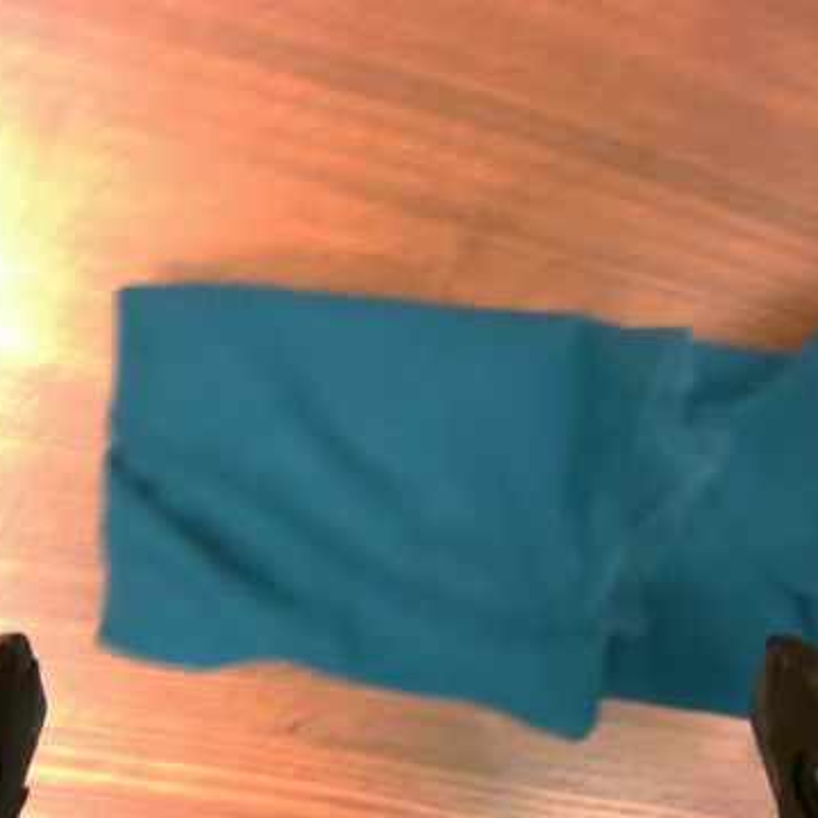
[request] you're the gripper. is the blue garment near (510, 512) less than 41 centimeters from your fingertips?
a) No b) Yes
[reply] b
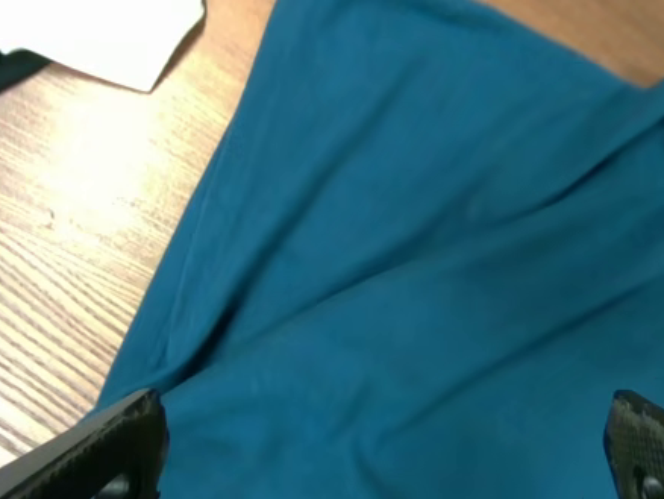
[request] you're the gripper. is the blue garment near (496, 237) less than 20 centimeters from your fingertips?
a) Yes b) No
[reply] b
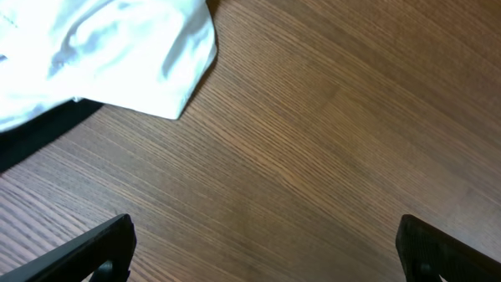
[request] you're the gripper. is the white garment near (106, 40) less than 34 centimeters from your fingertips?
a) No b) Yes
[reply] b
